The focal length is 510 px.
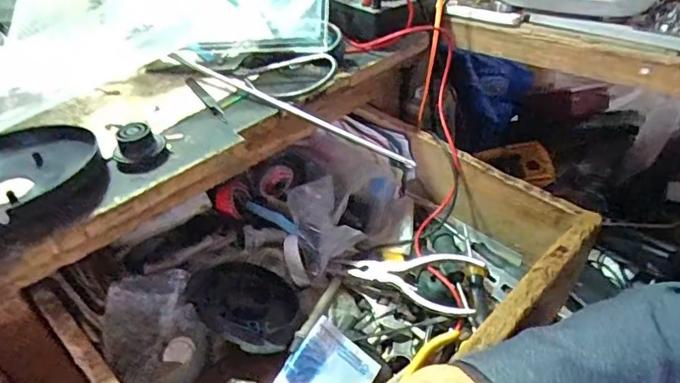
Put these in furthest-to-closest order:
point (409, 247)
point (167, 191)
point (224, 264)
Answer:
point (409, 247)
point (224, 264)
point (167, 191)

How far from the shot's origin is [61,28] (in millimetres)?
511

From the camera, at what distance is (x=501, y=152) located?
2.863 feet

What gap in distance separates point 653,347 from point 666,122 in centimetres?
65.5

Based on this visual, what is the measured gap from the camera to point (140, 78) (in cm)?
51.5

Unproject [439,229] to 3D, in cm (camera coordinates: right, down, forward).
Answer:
(10.7, 4.0, 54.8)

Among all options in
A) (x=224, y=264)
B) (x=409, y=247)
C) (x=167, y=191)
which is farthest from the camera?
(x=409, y=247)

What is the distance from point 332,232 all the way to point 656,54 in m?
0.345

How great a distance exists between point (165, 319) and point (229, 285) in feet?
0.197

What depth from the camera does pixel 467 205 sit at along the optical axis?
1.826 ft

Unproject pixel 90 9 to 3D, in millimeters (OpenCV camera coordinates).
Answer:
(-253, -185, 520)

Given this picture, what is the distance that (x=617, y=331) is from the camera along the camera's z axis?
1.012 feet

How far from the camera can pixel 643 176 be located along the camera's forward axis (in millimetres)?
812

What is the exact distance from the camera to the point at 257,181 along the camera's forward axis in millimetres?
571

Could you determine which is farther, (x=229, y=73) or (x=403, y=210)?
(x=403, y=210)

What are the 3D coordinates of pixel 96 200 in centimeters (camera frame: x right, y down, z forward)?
(-17.3, 0.7, 36.3)

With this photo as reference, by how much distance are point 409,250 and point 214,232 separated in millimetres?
200

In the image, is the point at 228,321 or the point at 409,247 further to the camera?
the point at 409,247

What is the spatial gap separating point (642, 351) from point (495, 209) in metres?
0.248

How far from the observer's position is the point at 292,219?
52.1cm

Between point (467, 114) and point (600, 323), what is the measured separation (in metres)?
0.732

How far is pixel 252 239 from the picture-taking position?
50.4 centimetres

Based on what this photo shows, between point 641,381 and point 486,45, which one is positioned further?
point 486,45
